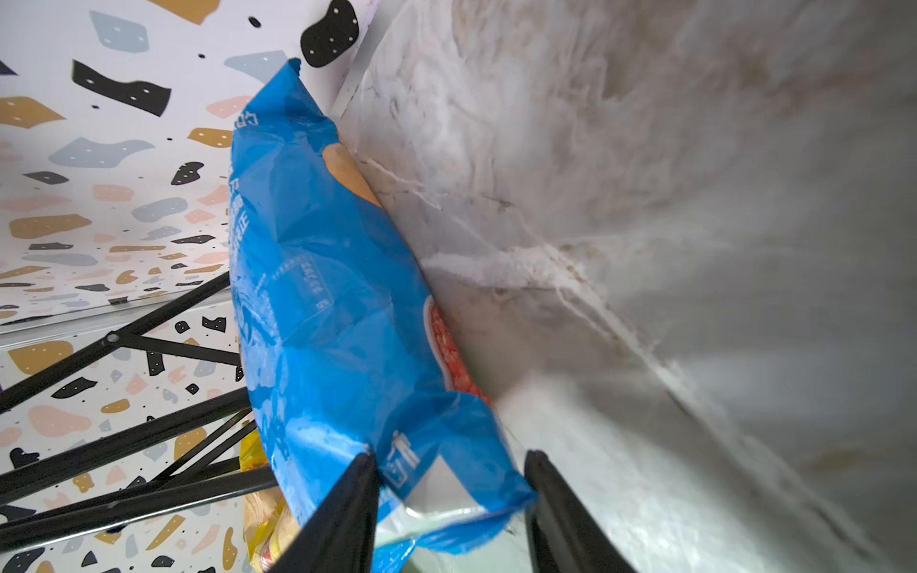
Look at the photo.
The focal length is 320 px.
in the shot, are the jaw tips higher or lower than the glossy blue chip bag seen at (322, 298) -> Lower.
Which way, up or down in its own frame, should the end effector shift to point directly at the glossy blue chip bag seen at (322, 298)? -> Up.
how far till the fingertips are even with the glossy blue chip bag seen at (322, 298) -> Around 36 millimetres.
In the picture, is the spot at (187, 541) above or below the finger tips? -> Below.
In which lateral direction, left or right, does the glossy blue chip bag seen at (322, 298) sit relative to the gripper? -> Left.
